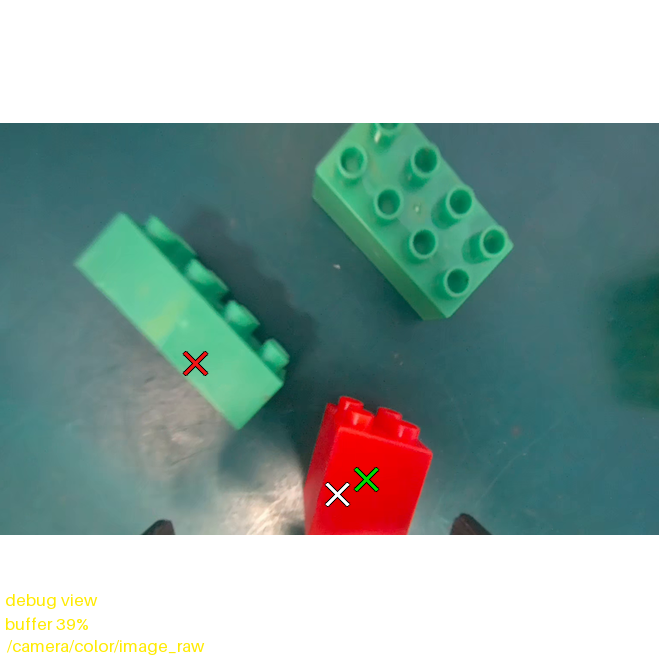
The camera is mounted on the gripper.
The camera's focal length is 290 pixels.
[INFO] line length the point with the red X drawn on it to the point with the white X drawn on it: 2 in.
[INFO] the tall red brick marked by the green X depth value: 4 in.
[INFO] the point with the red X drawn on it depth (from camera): 3 in.
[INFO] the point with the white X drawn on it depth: 3 in.
